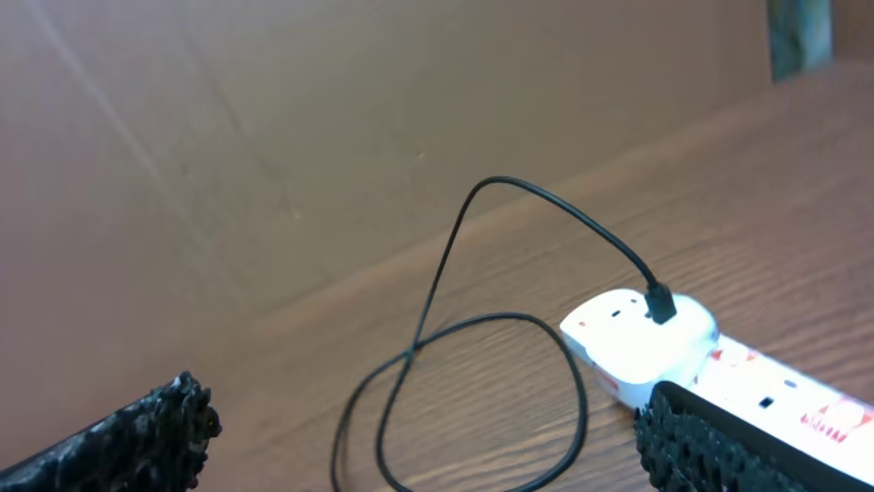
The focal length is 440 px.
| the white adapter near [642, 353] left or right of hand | Right |
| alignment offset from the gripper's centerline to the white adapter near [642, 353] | Right by 12 centimeters / down by 9 centimeters |
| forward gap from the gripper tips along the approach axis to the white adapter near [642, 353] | 14 centimeters |
